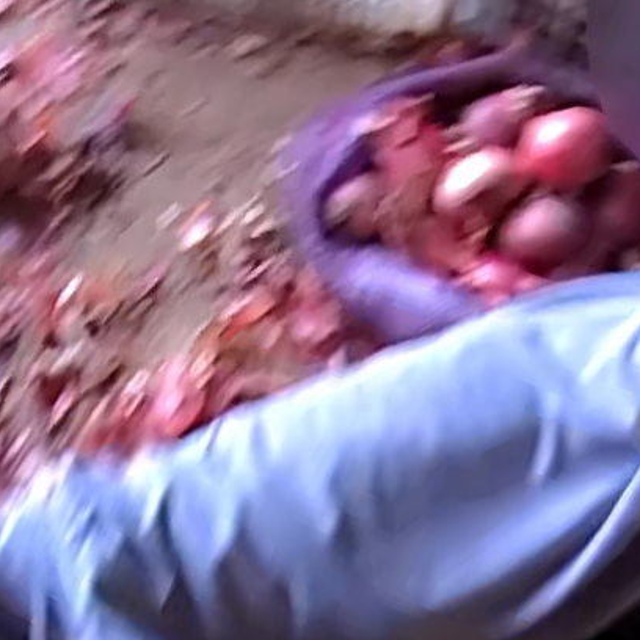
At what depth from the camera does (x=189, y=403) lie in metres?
0.80

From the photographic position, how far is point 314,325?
2.845ft

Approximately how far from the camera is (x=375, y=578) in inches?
11.22

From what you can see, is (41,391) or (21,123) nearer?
(41,391)

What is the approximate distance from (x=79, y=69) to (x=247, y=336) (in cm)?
35.6

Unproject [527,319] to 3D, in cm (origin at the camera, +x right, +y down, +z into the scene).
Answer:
(6.6, -0.1, 31.0)

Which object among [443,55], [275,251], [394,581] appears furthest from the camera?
[443,55]

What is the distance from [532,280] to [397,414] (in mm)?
564

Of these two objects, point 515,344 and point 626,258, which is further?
point 626,258

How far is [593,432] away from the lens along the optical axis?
0.28 metres

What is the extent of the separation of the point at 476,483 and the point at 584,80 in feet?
2.19

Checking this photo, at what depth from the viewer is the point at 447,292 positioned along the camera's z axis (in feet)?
2.57

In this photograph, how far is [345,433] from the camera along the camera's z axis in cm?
29.0

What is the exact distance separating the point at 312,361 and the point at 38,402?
231 mm

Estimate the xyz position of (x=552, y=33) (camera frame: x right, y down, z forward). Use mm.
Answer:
(245, -300, 994)

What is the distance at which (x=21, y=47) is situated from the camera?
3.353ft

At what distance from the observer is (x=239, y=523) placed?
0.28 meters

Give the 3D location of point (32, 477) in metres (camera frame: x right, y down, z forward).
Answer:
(-0.229, 0.124, 0.787)

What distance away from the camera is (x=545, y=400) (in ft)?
0.94

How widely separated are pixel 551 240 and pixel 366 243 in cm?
15.7

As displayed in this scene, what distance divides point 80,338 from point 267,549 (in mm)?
581

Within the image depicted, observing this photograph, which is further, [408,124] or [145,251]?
[145,251]

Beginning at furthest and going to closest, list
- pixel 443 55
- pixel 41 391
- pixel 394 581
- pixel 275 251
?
pixel 443 55, pixel 275 251, pixel 41 391, pixel 394 581
